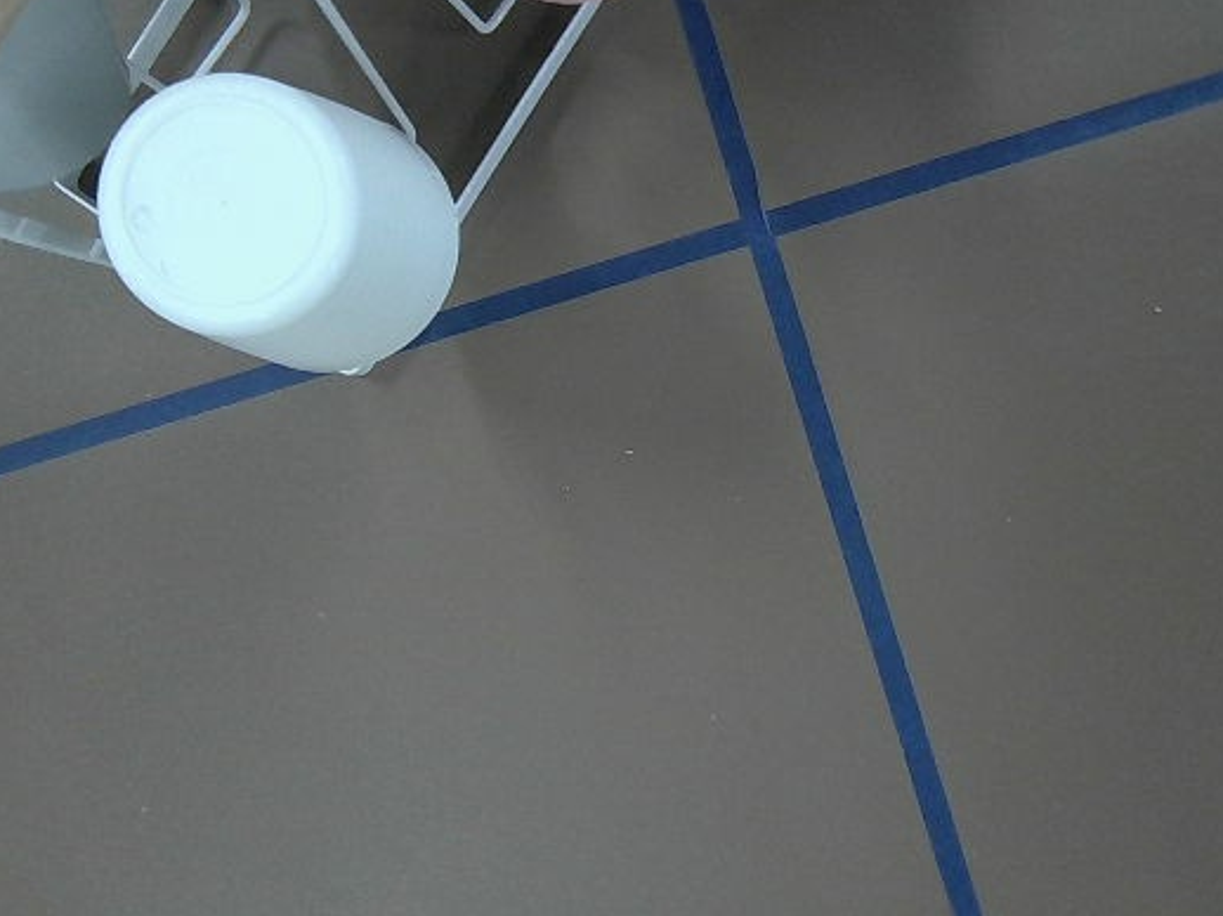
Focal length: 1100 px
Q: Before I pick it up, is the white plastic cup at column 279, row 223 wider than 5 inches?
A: nope
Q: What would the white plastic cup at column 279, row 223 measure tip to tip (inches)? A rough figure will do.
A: 4 inches
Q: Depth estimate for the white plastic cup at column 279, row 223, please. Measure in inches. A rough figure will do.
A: 9 inches
